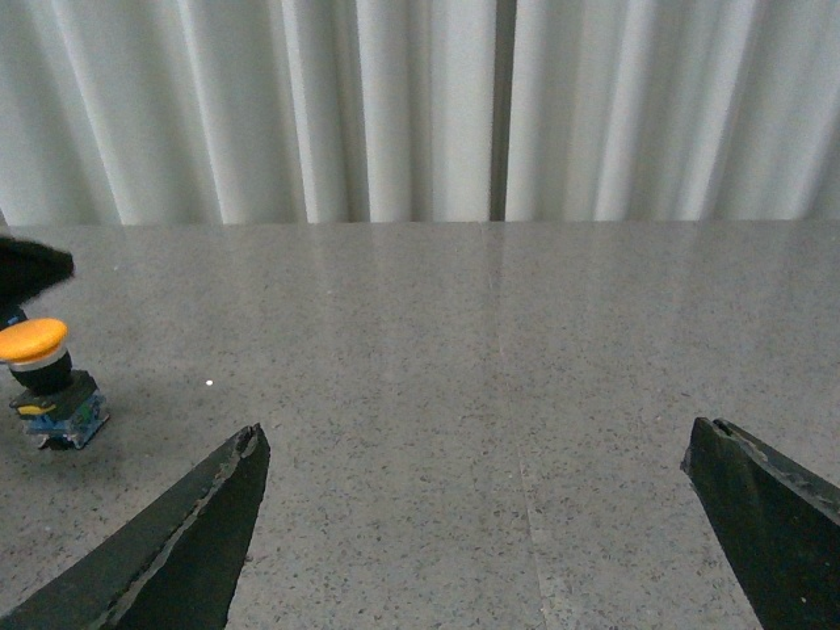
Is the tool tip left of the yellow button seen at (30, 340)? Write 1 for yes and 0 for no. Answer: 0
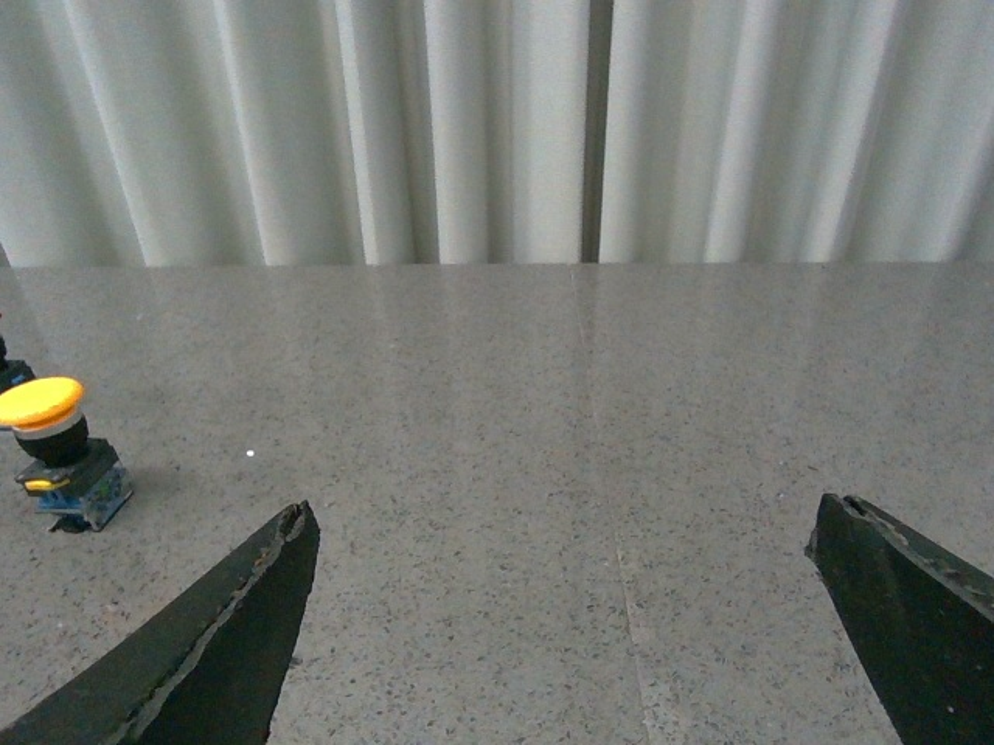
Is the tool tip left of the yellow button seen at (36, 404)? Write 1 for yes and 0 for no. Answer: 0
